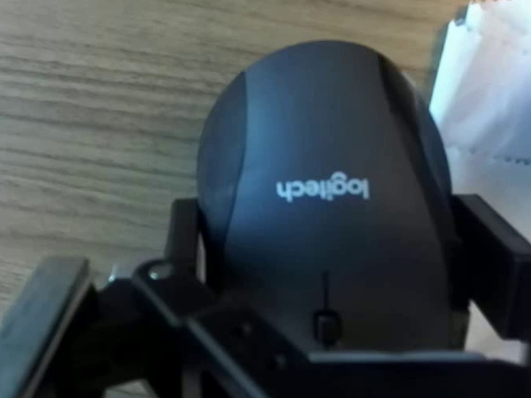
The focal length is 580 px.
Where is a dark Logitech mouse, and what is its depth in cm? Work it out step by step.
Location: (325, 180)
Edge pixels: (198, 197), (450, 195)
Size in the image = √((450 − 198)² + (197 − 195)²) = 252 px
Physical size ≈ 5.9 cm
Distance = focal length × physical size ÷ size in the image = 580 × 5.9 ÷ 252 = 13.6 cm
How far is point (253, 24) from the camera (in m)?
0.205
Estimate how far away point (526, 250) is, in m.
0.130
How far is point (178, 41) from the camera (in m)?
0.210
